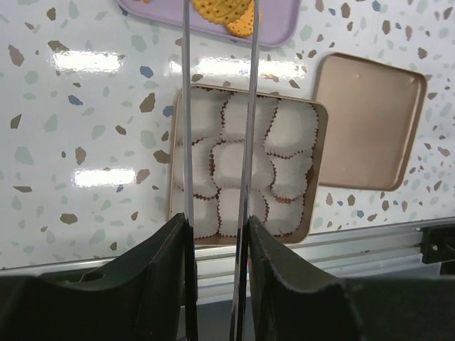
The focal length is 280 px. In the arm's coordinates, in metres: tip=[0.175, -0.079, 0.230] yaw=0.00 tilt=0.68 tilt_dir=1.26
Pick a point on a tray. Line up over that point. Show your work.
Tray: at (281, 21)
Spot straight below the gripper: (182, 159)
Offset right in the image ≈ 0.129 m
Offset up in the image ≈ 0.173 m
Image right, in the arm's axes = (cos(yaw), sin(yaw)) = (cos(0.00), sin(0.00)) = (1.000, 0.000)
Image up, in the arm's axes = (-sin(yaw), cos(yaw)) = (0.000, 1.000)
Move = offset right · image right + offset up · image up = 0.129 · (1.000, 0.000) + 0.173 · (0.000, 1.000) = (0.129, 0.173) m
New position = tip + move = (0.175, -0.079) + (0.129, 0.173) = (0.304, 0.094) m
Length of the move = √(0.129² + 0.173²) = 0.216 m
Lined up before the move (within 0.02 m)? 0.216 ≥ 0.02, so no
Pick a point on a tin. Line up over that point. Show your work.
Tin: at (315, 175)
Spot straight below the gripper: (182, 159)
Offset right in the image ≈ 0.167 m
Offset up in the image ≈ -0.021 m
Image right, in the arm's axes = (cos(yaw), sin(yaw)) = (cos(0.00), sin(0.00)) = (1.000, 0.000)
Image up, in the arm's axes = (-sin(yaw), cos(yaw)) = (0.000, 1.000)
Move = offset right · image right + offset up · image up = 0.167 · (1.000, 0.000) + (-0.021) · (0.000, 1.000) = (0.167, -0.021) m
New position = tip + move = (0.175, -0.079) + (0.167, -0.021) = (0.342, -0.100) m
Length of the move = √(0.167² + (-0.021)²) = 0.168 m
Lined up before the move (within 0.02 m)? 0.168 ≥ 0.02, so no
